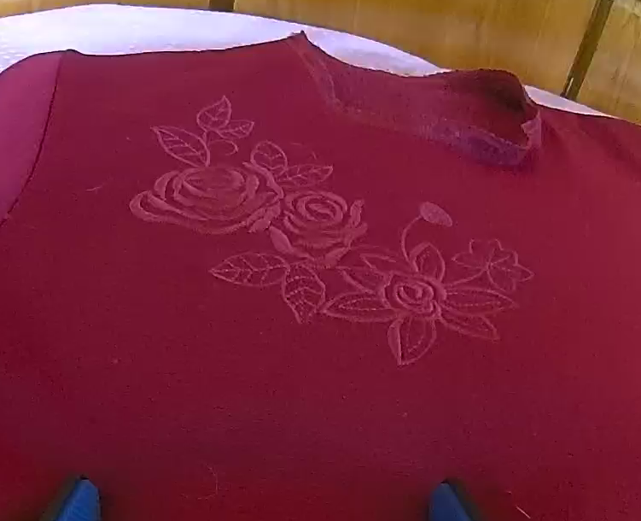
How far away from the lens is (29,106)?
18.2cm

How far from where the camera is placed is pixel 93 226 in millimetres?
148

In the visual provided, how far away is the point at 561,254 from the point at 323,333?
0.374 feet

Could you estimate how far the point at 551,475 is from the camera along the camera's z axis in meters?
0.124

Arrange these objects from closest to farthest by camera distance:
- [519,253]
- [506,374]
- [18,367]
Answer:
[18,367], [506,374], [519,253]

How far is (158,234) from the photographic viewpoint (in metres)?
0.151

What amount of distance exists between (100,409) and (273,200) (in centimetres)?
9.0

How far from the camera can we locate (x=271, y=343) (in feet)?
0.438

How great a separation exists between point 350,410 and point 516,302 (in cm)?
7.7

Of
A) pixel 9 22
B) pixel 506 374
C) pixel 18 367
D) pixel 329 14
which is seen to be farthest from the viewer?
pixel 329 14

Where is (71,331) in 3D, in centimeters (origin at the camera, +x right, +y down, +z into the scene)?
(-6.3, 1.7, 12.2)

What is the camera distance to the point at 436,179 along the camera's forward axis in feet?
0.679

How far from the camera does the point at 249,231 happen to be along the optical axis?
0.161 m

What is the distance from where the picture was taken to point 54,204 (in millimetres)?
152

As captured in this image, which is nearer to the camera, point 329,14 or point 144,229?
point 144,229

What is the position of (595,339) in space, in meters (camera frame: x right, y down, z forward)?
(0.098, 0.024, 0.167)

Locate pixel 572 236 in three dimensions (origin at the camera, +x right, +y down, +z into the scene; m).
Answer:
(0.107, -0.014, 0.207)

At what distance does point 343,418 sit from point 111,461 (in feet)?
0.184

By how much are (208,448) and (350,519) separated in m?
0.036

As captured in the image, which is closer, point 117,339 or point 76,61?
point 117,339

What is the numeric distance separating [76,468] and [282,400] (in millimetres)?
51

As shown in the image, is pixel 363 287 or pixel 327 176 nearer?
pixel 363 287

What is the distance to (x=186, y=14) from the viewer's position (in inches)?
14.09
